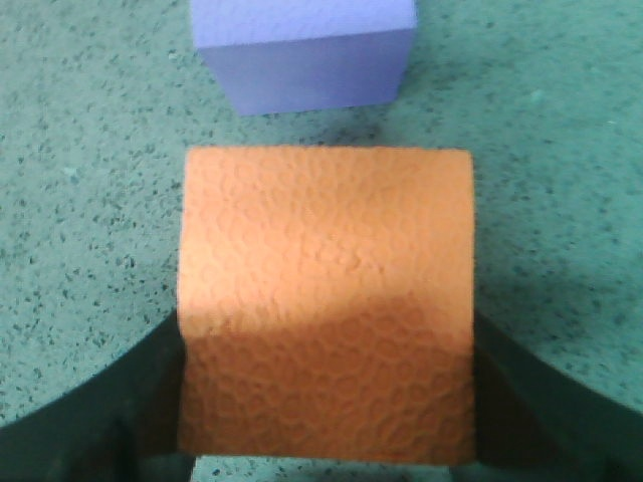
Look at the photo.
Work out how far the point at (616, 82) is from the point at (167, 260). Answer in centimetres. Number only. 18.4
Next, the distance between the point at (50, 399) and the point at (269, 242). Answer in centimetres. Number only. 13.9
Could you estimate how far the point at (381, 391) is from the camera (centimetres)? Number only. 9.2
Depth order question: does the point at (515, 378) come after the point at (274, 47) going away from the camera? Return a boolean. False
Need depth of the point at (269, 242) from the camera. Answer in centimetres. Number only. 9.6
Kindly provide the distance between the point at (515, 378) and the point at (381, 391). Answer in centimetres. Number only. 2.4
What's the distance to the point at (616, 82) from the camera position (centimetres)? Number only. 18.9
